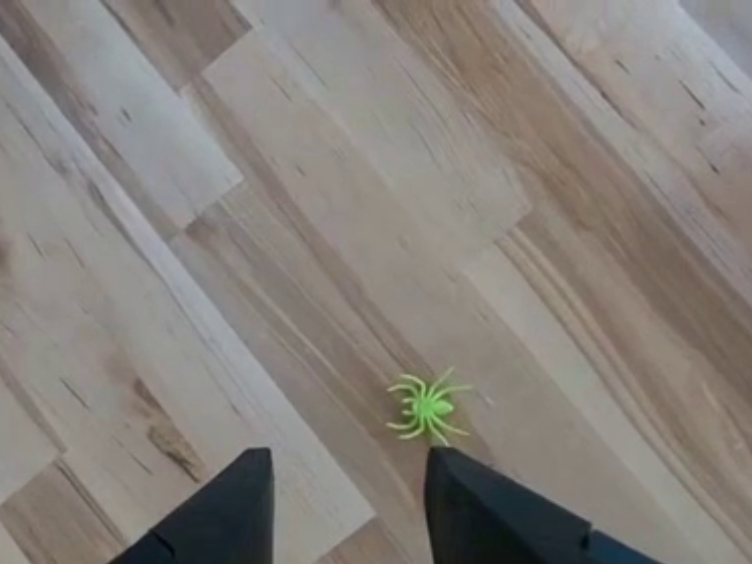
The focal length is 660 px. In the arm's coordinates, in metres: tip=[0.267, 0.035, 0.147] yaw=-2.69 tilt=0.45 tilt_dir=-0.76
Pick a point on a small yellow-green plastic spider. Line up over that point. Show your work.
Small yellow-green plastic spider: pixel (430, 405)
Where the gripper would land: (387, 434)
Offset right in the image ≈ 0.018 m
Offset up in the image ≈ 0.011 m
Image right, in the arm's axes = (cos(yaw), sin(yaw)) = (cos(-2.69), sin(-2.69)) = (-0.900, -0.436)
Image up, in the arm's axes = (-sin(yaw), cos(yaw)) = (0.436, -0.900)
Move = offset right × image right + offset up × image up = 0.018 × (-0.900, -0.436) + 0.011 × (0.436, -0.900) = (-0.011, -0.018) m
New position = tip + move = (0.267, 0.035) + (-0.011, -0.018) = (0.256, 0.017) m
Length of the move = √((-0.011)² + (-0.018)²) = 0.021 m
Lined up before the move (within 0.02 m)? 0.021 ≥ 0.02, so no
